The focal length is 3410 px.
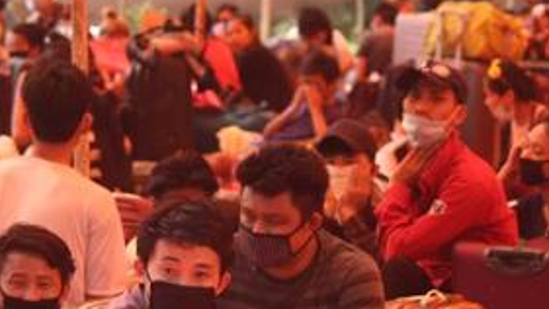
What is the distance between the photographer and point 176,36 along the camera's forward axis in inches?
730

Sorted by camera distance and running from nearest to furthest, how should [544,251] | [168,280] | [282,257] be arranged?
[168,280] → [282,257] → [544,251]

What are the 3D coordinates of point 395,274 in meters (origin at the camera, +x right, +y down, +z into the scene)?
(0.37, 0.37, 10.50)

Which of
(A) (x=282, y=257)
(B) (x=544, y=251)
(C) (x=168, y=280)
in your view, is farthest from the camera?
(B) (x=544, y=251)

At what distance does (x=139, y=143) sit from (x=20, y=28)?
2.18 m

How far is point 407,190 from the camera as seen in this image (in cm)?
1066

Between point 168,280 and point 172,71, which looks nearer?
point 168,280

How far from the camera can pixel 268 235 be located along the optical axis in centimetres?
842

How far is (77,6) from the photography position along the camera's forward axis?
11.9 m

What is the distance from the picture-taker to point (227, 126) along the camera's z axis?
18.9 metres

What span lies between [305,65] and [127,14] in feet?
50.6

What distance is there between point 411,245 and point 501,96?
3881mm

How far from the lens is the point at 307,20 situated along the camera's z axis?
22111mm

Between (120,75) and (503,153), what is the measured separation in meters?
2.47

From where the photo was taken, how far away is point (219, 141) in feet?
60.3

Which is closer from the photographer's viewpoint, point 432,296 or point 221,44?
point 432,296

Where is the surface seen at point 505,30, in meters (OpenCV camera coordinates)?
(1.35, -0.73, 20.05)

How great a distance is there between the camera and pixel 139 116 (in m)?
17.3

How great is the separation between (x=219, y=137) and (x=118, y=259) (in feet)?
29.3

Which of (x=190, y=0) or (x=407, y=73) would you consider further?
(x=190, y=0)

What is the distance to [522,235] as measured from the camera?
1122cm

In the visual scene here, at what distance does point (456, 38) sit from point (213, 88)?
4.77ft

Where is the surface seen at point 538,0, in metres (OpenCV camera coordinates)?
(2.16, -1.26, 28.01)
